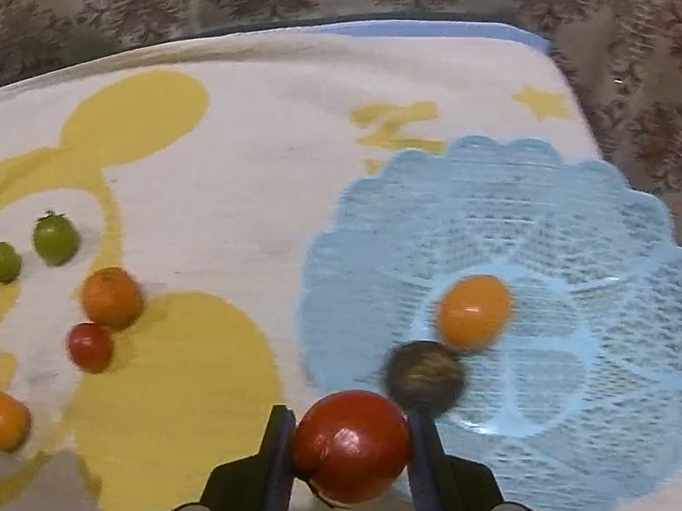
<question>The small orange fruit near (475, 310) wider than 0.8 inches?
Options: No | Yes</question>
<answer>Yes</answer>
<question>which way must the small orange fruit near (475, 310) travel sideways to end up centred in the photo?
Options: left | right</question>
<answer>left</answer>
<question>In the wrist camera image, does the light blue lattice basket near (602, 251) need to be moved right or left to be at the small orange fruit near (475, 310)?
Options: right | left</question>
<answer>left</answer>
<question>Picture-wise, is the light blue lattice basket near (602, 251) up or down from the dark round fruit near (423, 369)?
Options: up | down</question>
<answer>up</answer>
<question>Relative to the light blue lattice basket near (602, 251), where is the small red tomato near (89, 344) along the camera's left/right, up/down and forward/back axes?
Options: left: 12 inches, then up: 2 inches, then forward: 0 inches | right: 12 inches, then down: 2 inches, then forward: 0 inches | right: 12 inches, then up: 2 inches, then forward: 0 inches | left: 12 inches, then down: 2 inches, then forward: 0 inches</question>
<answer>left: 12 inches, then down: 2 inches, then forward: 0 inches</answer>
<question>As the image shows it, is the light blue lattice basket near (602, 251) left or right of the dark round fruit near (423, 369)?
Options: right | left</question>
<answer>right</answer>
